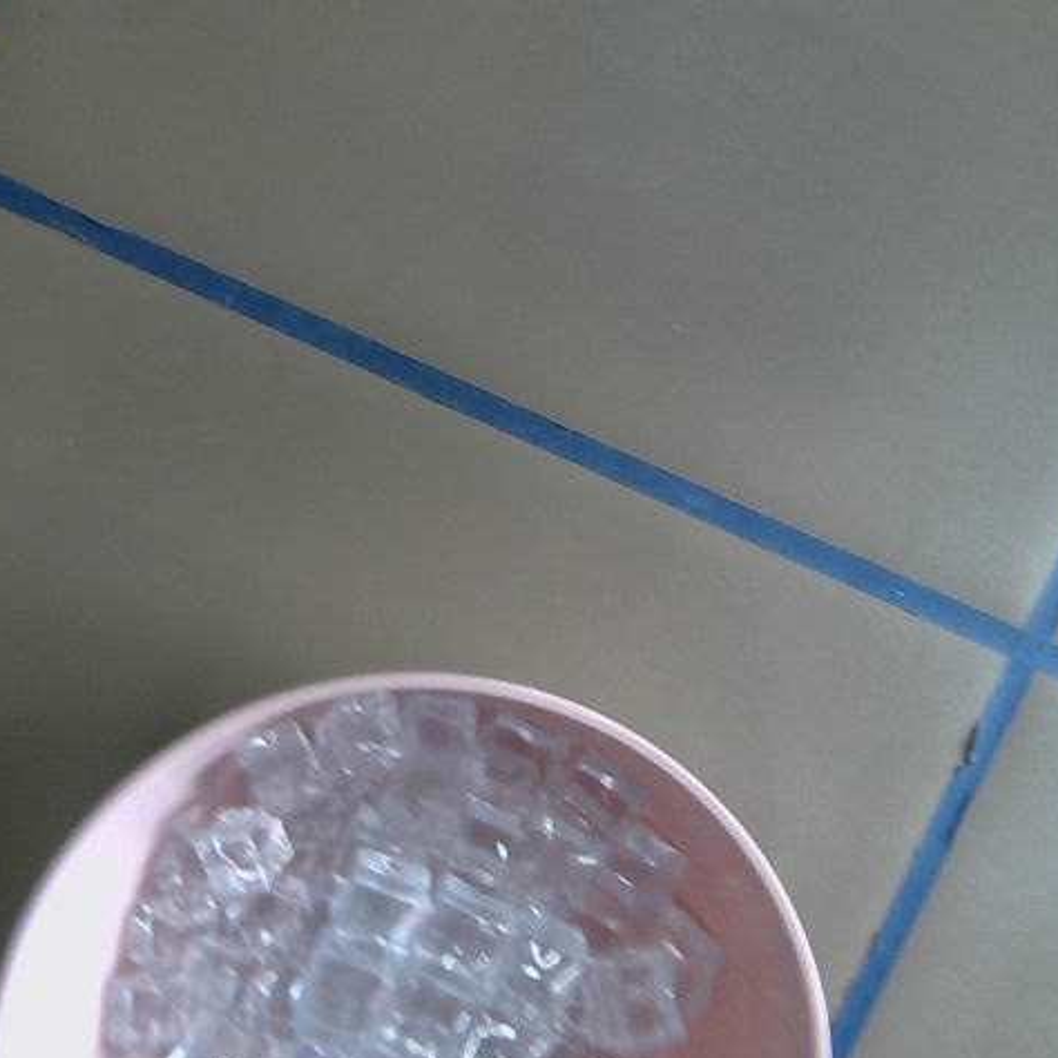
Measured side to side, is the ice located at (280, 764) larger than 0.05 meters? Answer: no
